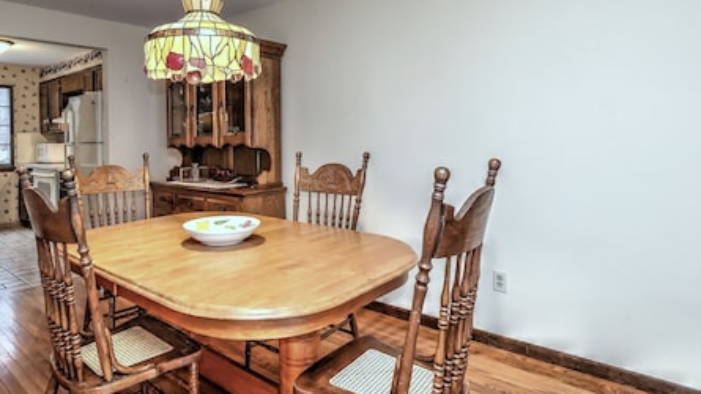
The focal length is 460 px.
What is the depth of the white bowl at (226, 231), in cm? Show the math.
Edge pixels: (183, 226), (260, 225)
Actual size: about 32.6 cm
Size in pixels = sqrt((260 - 183)^2 + (226 - 225)^2) = 77 px
Depth = focal length * actual size / size in pixels = 460 * 32.6 / 77 = 194.8 cm
